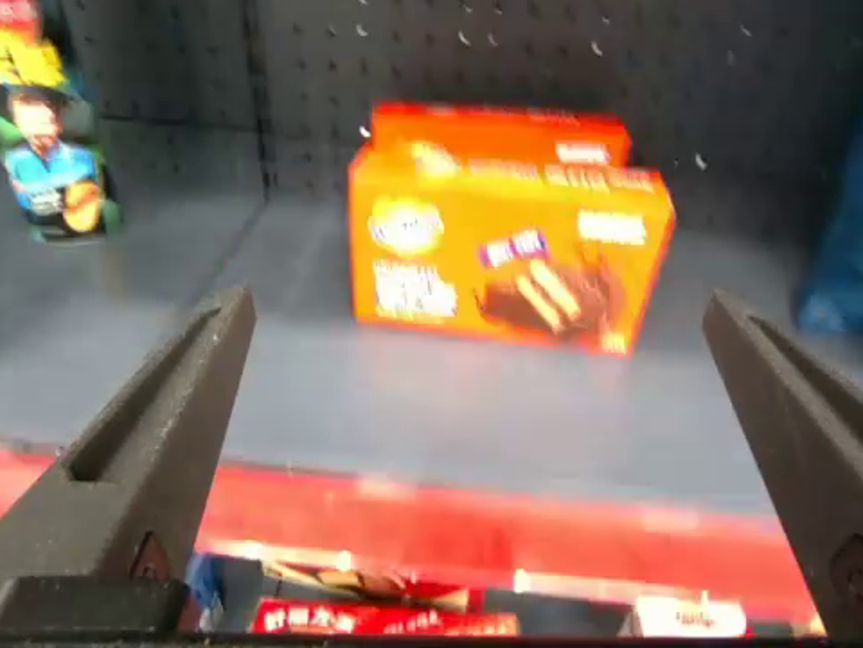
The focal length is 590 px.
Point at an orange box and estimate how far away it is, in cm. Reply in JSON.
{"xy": [509, 249], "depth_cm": 36.2}
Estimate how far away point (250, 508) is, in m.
0.30
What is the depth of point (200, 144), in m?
0.51
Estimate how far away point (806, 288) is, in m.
0.43
